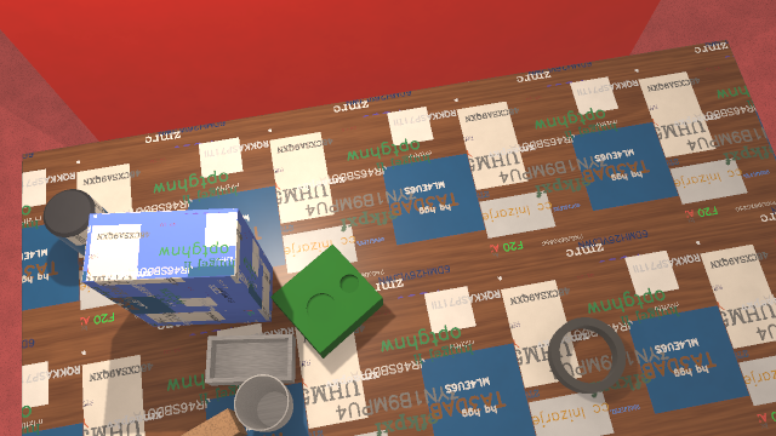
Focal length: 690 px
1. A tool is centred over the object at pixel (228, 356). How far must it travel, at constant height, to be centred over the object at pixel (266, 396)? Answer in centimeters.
7.0
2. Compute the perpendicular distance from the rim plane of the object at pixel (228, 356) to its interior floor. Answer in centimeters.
2.7
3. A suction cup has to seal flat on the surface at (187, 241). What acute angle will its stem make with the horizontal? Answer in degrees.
90
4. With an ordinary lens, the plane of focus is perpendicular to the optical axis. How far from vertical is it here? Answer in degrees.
70
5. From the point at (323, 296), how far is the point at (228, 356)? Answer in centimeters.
15.3
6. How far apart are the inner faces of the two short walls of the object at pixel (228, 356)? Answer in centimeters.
10.1
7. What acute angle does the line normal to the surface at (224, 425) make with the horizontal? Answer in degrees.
90
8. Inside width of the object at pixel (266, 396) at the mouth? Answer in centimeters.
6.2
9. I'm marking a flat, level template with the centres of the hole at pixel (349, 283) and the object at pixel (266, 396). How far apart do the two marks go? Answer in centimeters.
18.7
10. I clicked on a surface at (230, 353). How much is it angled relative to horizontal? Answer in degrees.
0
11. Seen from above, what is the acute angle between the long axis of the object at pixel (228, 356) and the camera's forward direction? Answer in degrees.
90
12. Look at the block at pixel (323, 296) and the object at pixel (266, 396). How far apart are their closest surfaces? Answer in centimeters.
6.0
